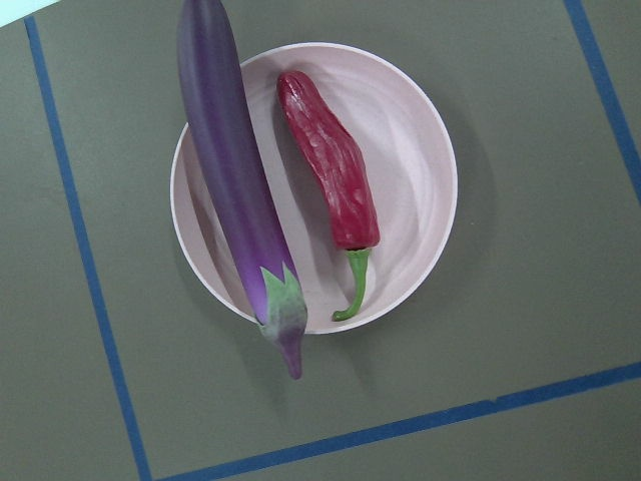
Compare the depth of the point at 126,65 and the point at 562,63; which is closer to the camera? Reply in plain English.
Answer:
That's the point at 562,63.
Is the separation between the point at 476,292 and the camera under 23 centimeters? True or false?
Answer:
False.
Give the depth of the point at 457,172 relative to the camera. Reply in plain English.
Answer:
I'd estimate 33 centimeters.
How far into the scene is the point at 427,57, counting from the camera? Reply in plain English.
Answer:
34 centimeters.
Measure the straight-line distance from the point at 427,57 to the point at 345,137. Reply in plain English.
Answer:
Roughly 9 centimeters.
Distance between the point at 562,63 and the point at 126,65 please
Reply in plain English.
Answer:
About 33 centimeters apart.
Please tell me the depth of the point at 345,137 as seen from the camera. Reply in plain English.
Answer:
31 centimeters, roughly.
